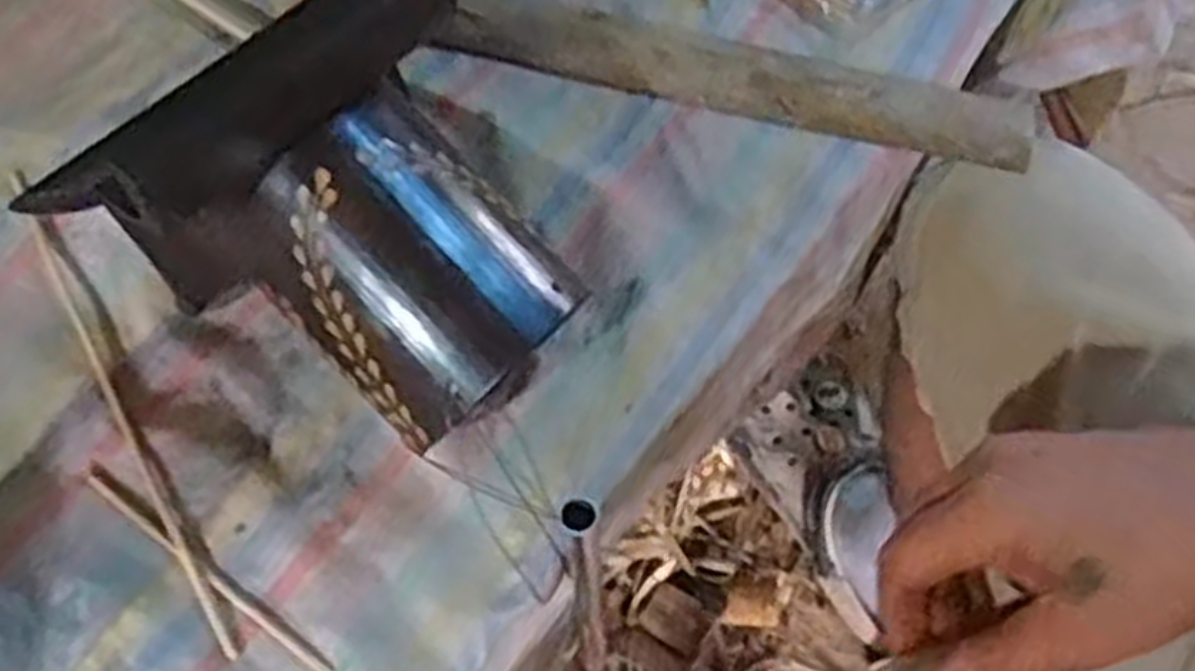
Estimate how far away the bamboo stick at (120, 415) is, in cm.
41.4
